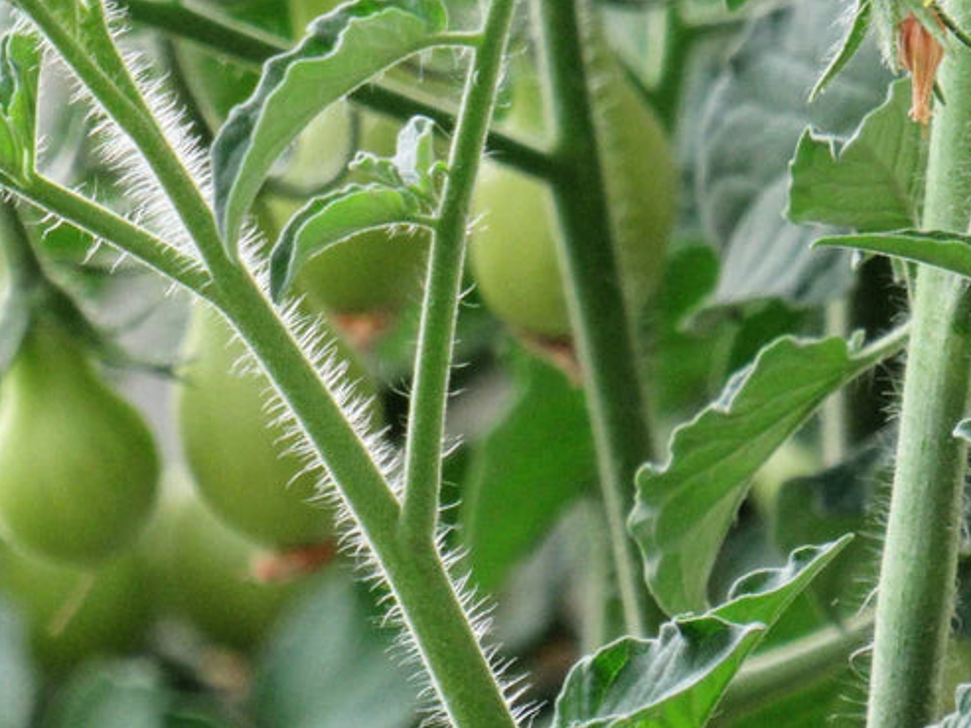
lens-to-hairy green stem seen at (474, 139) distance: 0.323 m
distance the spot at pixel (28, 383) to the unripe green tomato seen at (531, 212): 0.082 m
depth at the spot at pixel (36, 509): 0.457 m
